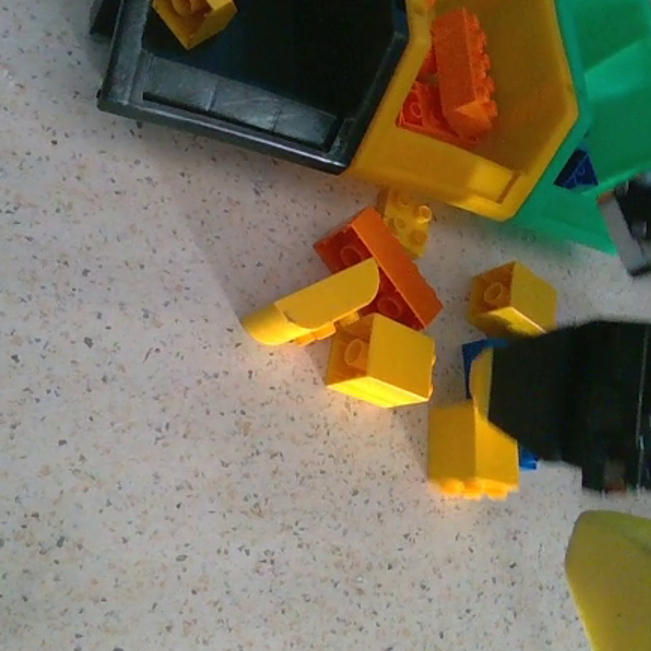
Query: right or left: to end up in the horizontal centre of the frame, which way does the yellow bin at pixel <489, 181> move?
Result: left
Query: Say the gripper slides left. Does it end up farther from the orange brick at pixel <469, 107>? (Y/N)
Result: Y
